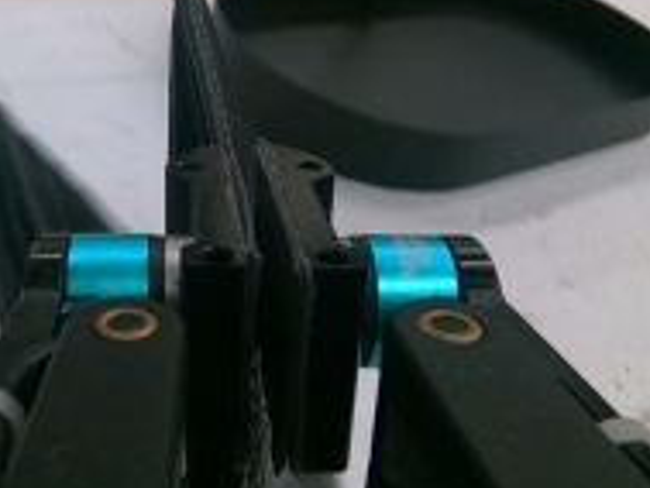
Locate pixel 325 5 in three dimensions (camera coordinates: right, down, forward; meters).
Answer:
(-0.001, -0.135, 0.422)

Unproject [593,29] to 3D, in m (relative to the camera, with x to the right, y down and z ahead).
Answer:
(0.163, -0.135, 0.499)

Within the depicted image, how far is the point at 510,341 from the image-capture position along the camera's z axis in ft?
0.253

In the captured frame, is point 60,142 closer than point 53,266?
No

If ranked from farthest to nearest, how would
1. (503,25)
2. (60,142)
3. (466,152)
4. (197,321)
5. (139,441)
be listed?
(503,25) → (466,152) → (60,142) → (197,321) → (139,441)

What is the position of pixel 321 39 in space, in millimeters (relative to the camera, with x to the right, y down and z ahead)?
(-3, -109, 401)

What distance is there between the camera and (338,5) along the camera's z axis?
1.410 ft

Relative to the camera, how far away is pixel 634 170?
402mm

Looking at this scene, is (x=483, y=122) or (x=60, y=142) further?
(x=483, y=122)

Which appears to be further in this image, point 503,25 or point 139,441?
point 503,25

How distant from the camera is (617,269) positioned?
12.83 inches

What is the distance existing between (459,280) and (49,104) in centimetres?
23.2

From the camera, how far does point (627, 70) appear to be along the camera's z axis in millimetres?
485

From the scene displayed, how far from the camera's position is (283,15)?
398mm

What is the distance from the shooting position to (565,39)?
505 millimetres

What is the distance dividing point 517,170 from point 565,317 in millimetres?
88

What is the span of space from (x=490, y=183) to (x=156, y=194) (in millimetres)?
155

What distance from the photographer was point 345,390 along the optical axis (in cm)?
8.8

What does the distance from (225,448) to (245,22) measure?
318mm

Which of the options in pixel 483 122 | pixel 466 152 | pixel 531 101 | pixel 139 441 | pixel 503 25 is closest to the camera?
pixel 139 441

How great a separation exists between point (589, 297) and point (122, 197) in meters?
0.178

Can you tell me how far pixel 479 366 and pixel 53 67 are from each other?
277 mm

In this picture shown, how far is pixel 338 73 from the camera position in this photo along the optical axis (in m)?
0.378
